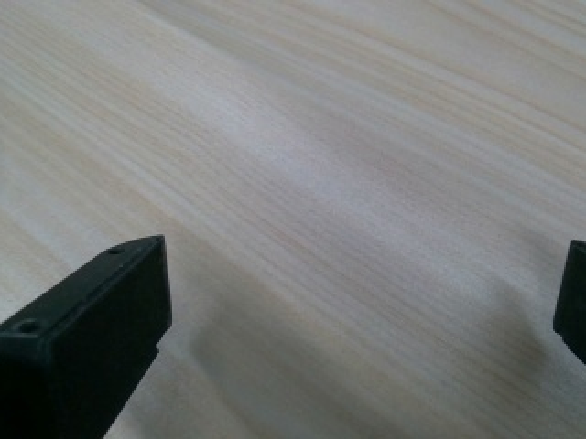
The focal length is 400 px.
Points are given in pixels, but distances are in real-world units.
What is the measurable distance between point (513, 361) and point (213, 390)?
75 millimetres

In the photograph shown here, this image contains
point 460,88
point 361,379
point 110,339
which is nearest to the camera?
point 110,339

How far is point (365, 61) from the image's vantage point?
0.437 ft

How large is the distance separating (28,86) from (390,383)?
14.7cm

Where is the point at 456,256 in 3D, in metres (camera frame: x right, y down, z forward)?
(0.045, 0.010, 0.106)

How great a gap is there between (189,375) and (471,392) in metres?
0.070

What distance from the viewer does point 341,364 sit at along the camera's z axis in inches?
3.89

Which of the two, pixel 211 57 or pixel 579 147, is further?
pixel 211 57

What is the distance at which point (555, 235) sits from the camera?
10.6cm

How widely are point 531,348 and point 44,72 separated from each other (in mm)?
173

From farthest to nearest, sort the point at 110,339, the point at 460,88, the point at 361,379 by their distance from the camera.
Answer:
the point at 460,88 > the point at 361,379 > the point at 110,339

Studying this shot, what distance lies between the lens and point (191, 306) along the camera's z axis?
10.7 cm

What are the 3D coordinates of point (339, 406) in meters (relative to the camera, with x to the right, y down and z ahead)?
(0.011, 0.045, 0.095)

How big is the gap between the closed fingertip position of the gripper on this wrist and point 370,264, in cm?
0.8

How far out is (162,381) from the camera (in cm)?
10.1

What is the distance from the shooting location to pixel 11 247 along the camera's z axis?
0.118 m

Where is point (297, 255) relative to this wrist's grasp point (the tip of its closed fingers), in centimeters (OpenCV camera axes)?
(-1.6, 0.3, -0.1)

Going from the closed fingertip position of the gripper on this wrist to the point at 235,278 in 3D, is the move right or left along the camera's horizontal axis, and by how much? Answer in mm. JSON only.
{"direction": "left", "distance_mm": 32}

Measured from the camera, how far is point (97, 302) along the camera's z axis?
64 mm

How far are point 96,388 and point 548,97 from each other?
0.471 ft

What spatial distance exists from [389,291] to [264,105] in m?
0.070

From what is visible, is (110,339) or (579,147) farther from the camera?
(579,147)

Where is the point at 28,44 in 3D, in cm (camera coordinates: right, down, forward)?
(-9.3, -6.2, 14.6)

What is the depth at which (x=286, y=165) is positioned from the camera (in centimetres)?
12.1

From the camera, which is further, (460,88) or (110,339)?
(460,88)

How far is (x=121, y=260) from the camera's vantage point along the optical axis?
7.4 cm

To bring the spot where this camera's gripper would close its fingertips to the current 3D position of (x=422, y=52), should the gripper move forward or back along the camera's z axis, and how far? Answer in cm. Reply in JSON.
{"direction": "forward", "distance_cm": 2.2}
